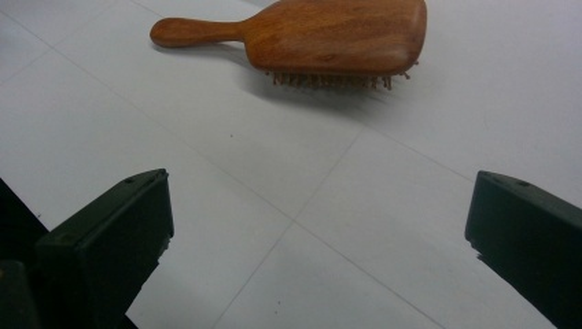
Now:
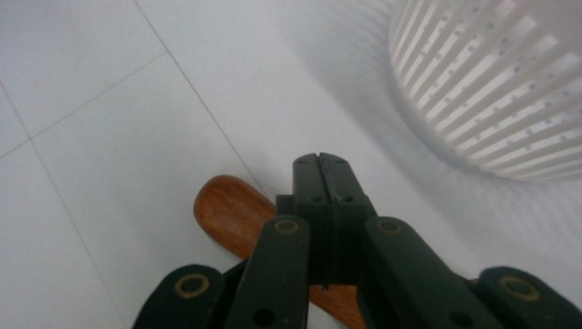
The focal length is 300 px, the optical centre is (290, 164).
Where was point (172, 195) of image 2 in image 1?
[139, 45]
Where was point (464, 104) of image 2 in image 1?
out of view
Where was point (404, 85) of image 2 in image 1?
out of view
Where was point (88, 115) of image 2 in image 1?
[85, 30]
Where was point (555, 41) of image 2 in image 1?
out of view
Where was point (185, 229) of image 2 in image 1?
[149, 55]
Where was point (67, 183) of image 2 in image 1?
[79, 58]
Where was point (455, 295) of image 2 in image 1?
on the gripper
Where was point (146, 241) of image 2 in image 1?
[129, 66]
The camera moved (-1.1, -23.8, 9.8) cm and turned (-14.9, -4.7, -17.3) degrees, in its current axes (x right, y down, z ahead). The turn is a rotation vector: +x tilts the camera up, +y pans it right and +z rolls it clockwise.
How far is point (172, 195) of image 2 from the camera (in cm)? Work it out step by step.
Same point in image 1: (139, 45)
Lens distortion: small
Corrected for the turn = (139, 45) rotated by (14.9, 4.7, 17.3) degrees = (205, -95)
Disparity in y = -95 - 195 = -290 px
Pixels from centre = -95 - 164 = -259 px
Depth = (focal length × move down - pixels from centre × move ahead) / disparity = (300 × (-23.8) - (-259) × 9.8) / (-290) = (-7140 - (-2538.2)) / (-290) = -4601.8 / (-290) = 15.9 cm
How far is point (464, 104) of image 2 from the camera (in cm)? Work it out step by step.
Same point in image 1: out of view, so can't triangulate
Depth ≈ 11.6 cm
